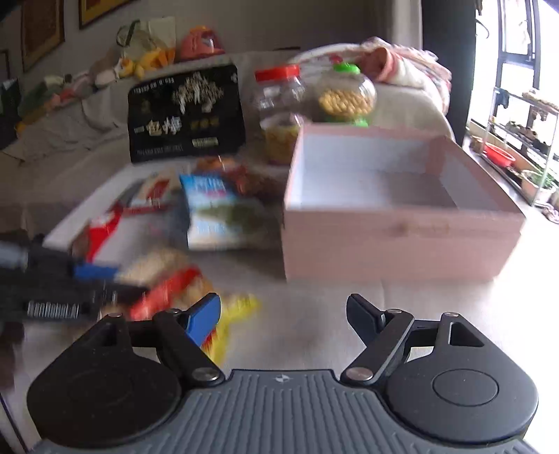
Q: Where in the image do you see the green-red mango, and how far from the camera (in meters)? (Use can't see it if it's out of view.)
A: can't see it
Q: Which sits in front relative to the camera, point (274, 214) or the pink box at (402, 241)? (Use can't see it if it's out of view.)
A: the pink box at (402, 241)
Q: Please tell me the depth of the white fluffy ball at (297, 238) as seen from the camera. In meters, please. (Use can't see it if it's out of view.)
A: can't see it
